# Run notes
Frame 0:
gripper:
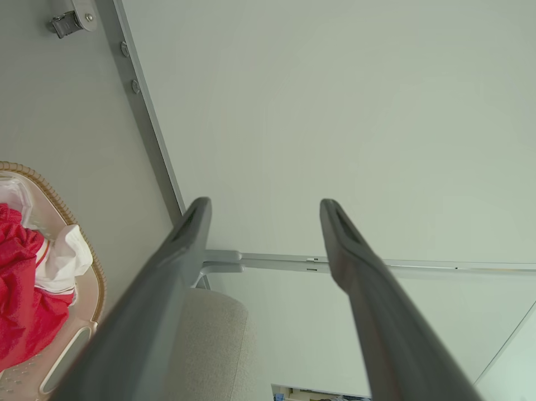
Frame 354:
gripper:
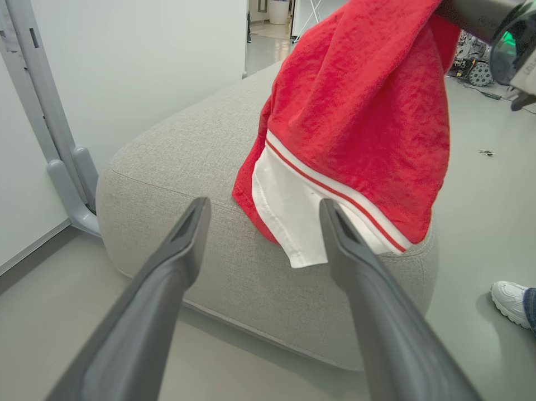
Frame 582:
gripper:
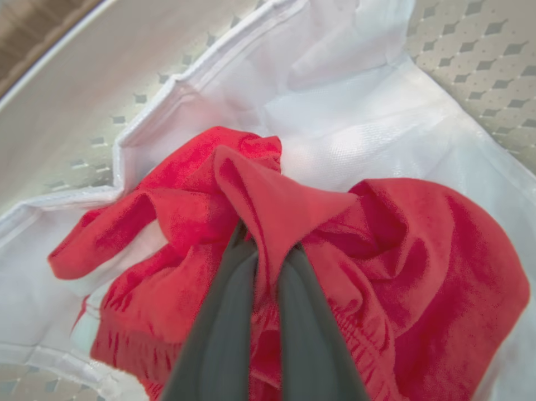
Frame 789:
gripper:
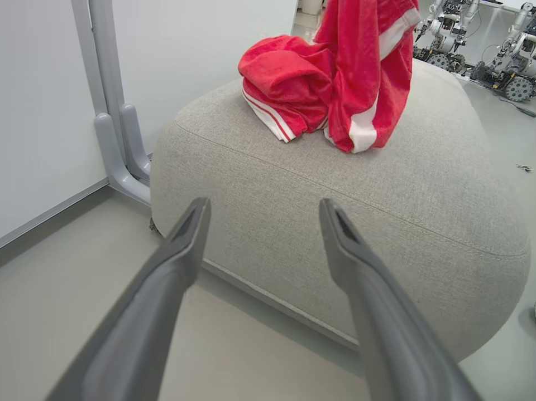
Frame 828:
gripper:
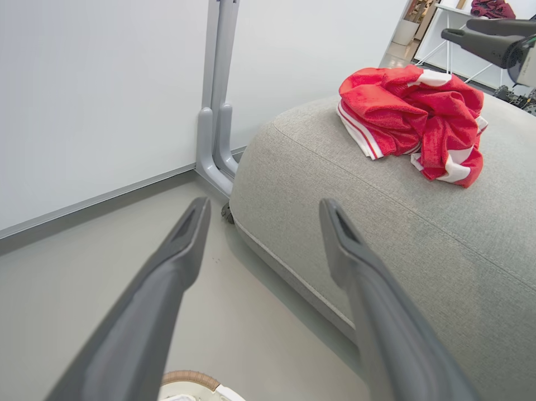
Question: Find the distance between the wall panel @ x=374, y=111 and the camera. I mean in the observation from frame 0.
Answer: about 619 mm

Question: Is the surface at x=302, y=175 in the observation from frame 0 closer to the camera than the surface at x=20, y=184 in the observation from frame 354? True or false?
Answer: false

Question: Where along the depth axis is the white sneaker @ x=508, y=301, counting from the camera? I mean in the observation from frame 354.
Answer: about 635 mm

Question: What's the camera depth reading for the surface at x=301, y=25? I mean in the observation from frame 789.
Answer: about 3863 mm

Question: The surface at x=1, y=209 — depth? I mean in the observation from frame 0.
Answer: about 327 mm

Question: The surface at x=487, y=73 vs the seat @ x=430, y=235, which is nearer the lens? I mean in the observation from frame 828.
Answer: the seat @ x=430, y=235

